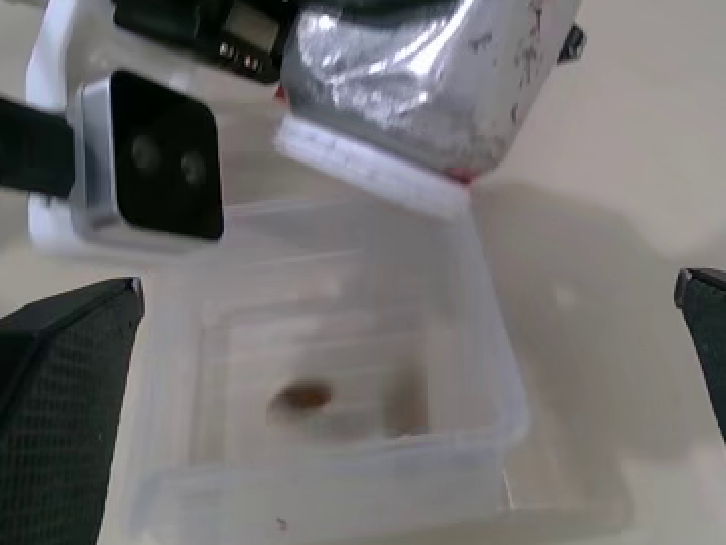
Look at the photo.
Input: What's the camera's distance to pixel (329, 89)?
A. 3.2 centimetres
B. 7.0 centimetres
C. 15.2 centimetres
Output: C.
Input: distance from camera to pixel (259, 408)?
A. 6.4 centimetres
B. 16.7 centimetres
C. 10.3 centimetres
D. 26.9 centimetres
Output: D.
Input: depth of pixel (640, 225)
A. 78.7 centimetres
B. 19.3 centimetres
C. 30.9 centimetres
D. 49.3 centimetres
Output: C.
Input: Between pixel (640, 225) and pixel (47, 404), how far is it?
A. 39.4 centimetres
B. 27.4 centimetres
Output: B.
